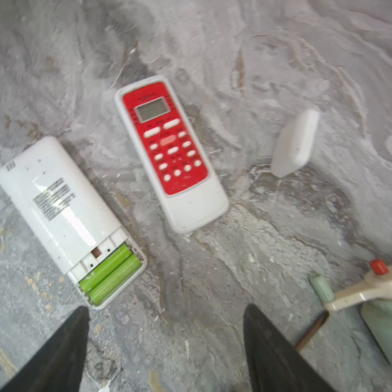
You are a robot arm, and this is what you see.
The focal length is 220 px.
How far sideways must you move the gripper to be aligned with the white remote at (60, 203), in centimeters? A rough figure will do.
Left 8 centimeters.
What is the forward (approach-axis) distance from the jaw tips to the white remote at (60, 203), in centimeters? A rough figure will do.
9 centimeters.
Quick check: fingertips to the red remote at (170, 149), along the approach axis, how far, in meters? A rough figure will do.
0.12 meters.
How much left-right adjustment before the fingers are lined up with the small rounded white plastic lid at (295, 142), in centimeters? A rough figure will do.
Right 11 centimeters.
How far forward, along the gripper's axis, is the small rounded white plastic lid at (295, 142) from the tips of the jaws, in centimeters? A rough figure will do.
12 centimeters.
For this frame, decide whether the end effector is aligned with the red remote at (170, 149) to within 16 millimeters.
No.
